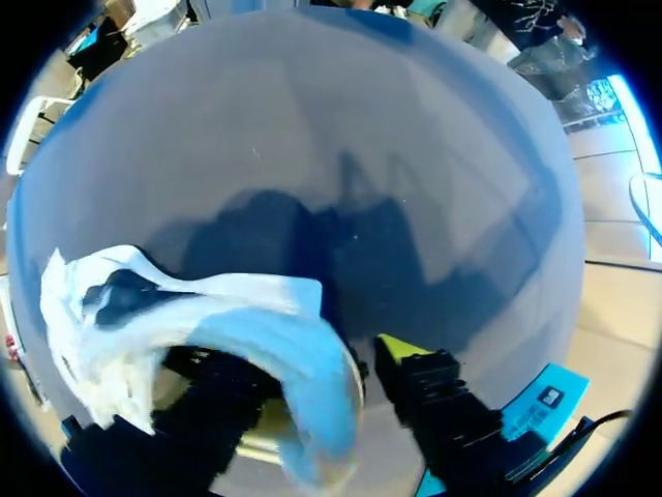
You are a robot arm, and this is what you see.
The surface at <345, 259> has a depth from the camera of 0.160 m.
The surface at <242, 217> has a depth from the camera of 0.146 m.
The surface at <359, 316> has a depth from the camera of 0.164 m.
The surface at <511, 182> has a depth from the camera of 0.189 m.
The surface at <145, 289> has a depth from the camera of 0.127 m.
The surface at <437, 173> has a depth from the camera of 0.169 m.
